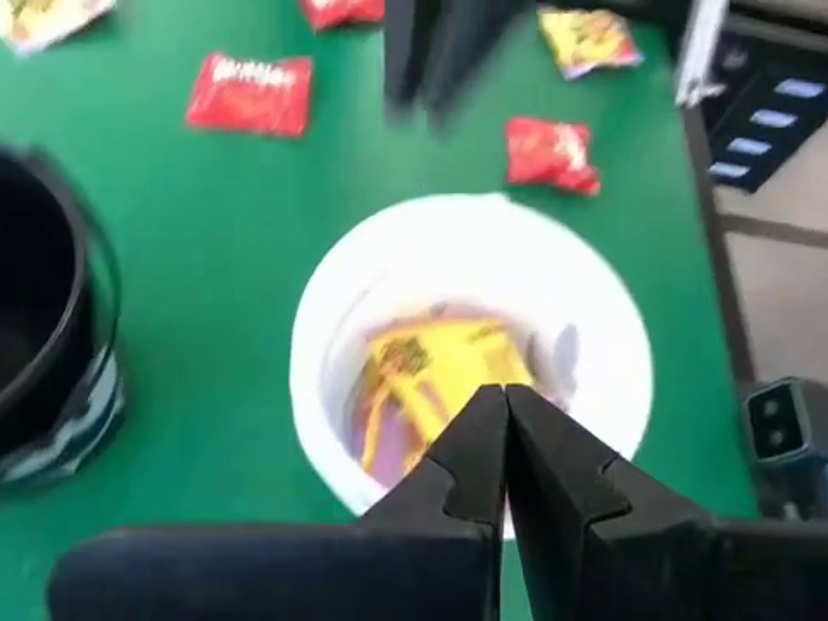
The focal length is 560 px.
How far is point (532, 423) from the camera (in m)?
0.09
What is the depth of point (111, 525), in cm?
27.2
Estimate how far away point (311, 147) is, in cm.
40.4
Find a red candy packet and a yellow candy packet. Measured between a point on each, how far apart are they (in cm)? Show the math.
Red candy packet: at (252, 94), depth ≈ 41.0 cm
Yellow candy packet: at (589, 40), depth ≈ 49.8 cm
Gap across the image ≈ 28.1 cm
Depth gap = 49.8 − 41.0 = 8.8 cm
Total distance = √(gap across the image² + depth gap²) = √(28.1² + 8.8²) = 29.4 cm
